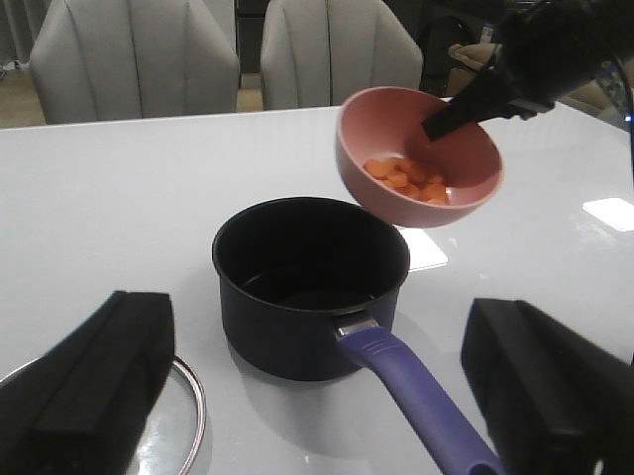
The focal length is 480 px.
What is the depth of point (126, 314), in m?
0.095
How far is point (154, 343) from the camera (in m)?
0.093
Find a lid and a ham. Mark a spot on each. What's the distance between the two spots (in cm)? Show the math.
Lid: at (183, 416), depth ≈ 37.3 cm
Ham: at (408, 179), depth ≈ 40.4 cm
Gap in the image plane ≈ 25.5 cm
Depth gap = 40.4 − 37.3 = 3.1 cm
Straight-line distance = √(gap in the image plane² + depth gap²) = √(25.5² + 3.1²) = 25.7 cm
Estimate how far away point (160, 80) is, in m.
1.281
